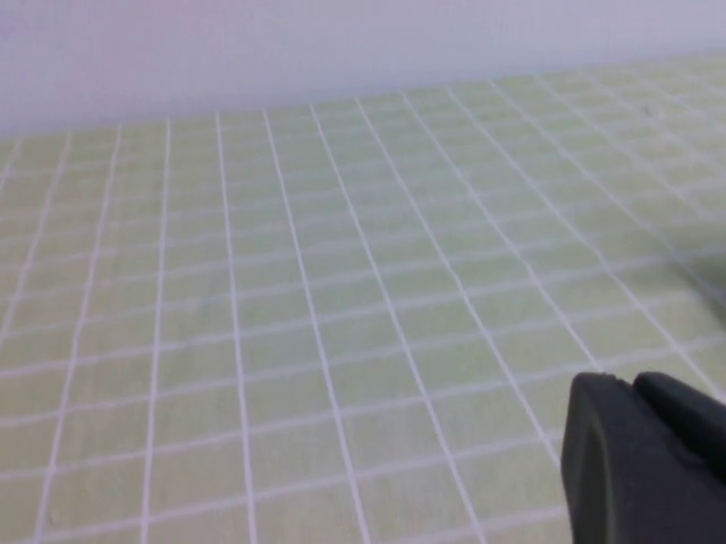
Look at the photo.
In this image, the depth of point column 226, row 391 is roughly 38 cm.
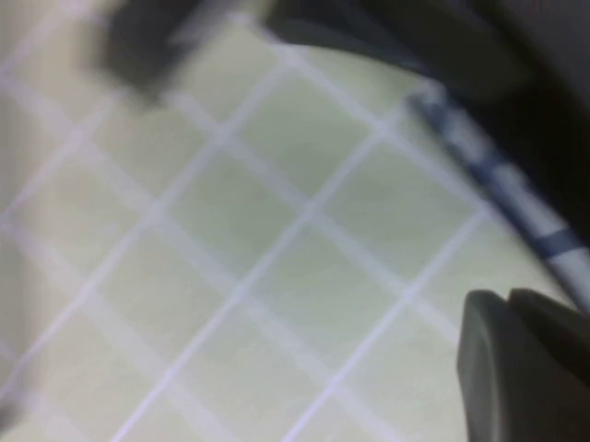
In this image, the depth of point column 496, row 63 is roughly 15 cm.
